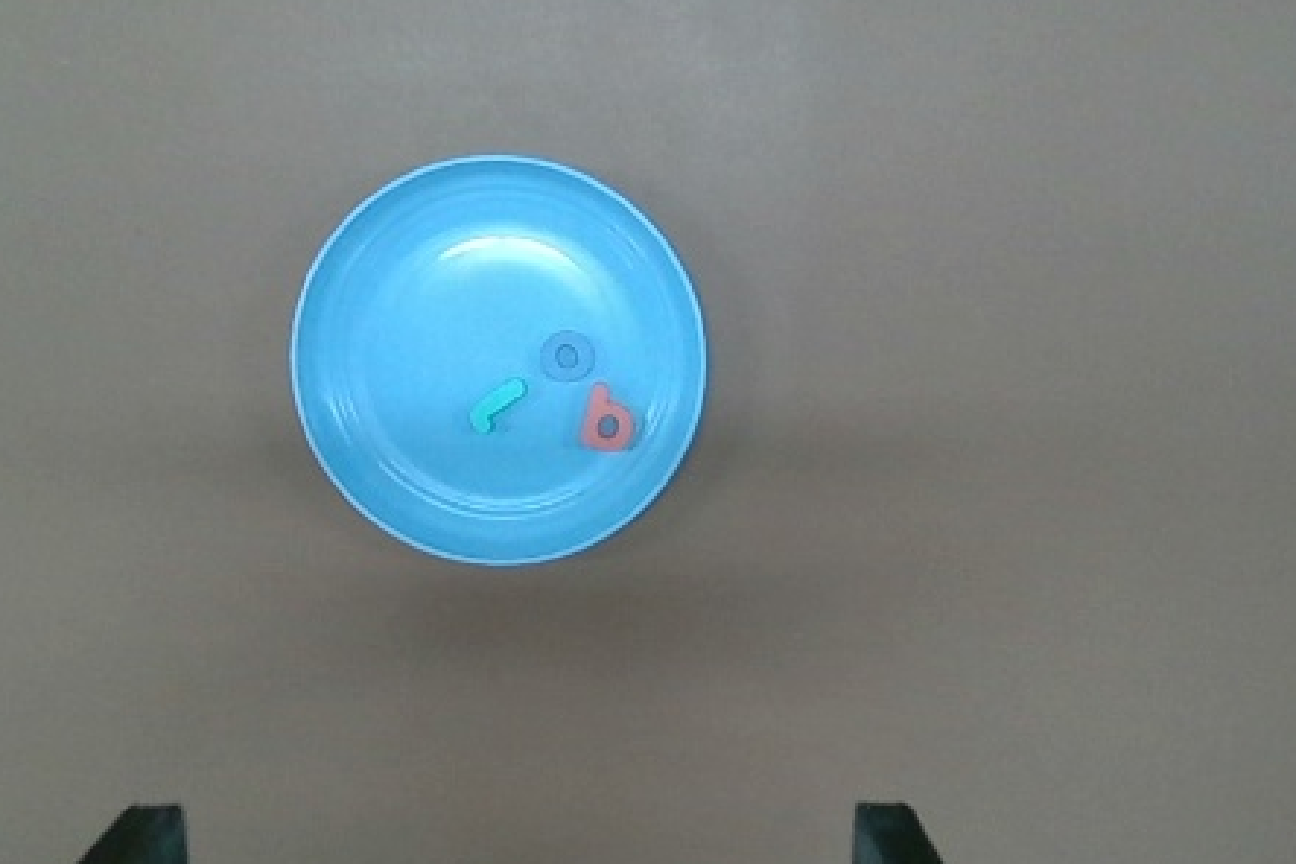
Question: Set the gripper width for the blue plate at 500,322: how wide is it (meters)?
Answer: The blue plate at 500,322: about 0.197m.

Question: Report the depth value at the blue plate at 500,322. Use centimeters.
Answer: That's 55.4cm.

